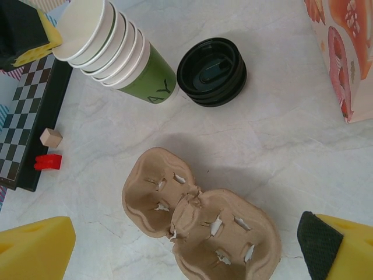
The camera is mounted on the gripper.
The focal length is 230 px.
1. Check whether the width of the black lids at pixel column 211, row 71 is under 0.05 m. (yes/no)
no
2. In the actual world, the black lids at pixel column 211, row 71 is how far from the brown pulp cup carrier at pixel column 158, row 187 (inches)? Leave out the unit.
7.3
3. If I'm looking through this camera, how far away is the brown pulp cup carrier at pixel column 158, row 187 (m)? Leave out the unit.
0.346
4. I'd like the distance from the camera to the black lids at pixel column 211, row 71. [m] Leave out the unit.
0.321
